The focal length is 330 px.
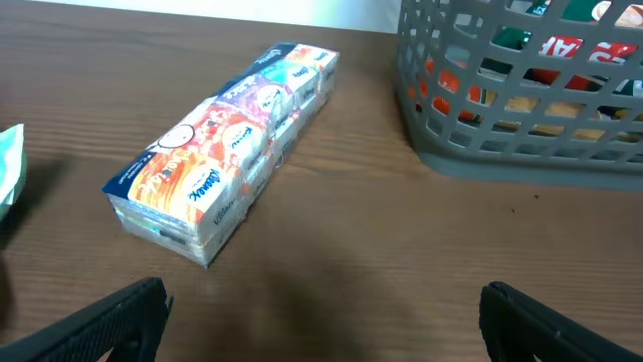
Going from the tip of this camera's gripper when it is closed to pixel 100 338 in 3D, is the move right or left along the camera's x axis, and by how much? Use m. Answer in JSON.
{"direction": "left", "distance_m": 0.048}

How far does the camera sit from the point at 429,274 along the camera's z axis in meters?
0.250

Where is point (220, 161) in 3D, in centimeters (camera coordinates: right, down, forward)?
(-7.5, -1.5, 23.4)

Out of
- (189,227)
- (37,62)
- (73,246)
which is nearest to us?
(189,227)

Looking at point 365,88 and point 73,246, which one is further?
point 365,88

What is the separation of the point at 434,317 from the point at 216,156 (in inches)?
7.55

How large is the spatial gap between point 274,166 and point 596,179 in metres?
0.326

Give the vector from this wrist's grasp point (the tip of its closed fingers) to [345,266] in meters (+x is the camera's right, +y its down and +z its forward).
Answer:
(0.016, 0.030, 0.152)

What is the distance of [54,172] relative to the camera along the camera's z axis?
0.919ft

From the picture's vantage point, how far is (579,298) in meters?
0.249

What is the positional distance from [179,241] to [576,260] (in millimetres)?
317

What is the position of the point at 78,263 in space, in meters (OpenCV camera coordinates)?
(-0.173, 0.057, 0.227)

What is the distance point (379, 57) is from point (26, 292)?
1.556ft

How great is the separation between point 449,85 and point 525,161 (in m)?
0.117

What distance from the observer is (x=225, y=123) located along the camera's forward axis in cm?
25.7

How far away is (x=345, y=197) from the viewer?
0.295m

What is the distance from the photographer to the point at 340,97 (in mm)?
408

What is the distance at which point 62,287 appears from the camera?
215 mm

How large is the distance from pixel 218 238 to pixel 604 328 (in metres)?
0.287

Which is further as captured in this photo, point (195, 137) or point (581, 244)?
point (581, 244)

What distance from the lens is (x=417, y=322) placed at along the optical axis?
8.81 inches

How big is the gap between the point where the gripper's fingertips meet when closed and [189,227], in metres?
0.139

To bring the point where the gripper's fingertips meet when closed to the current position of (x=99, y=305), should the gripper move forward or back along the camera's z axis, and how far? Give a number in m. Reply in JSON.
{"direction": "back", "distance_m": 0.022}

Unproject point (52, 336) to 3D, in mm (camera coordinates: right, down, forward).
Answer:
(-51, 29, 61)

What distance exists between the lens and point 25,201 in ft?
0.844

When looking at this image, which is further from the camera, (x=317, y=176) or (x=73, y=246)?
(x=317, y=176)

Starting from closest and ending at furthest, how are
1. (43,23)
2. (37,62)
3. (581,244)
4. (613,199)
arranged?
(581,244)
(613,199)
(37,62)
(43,23)
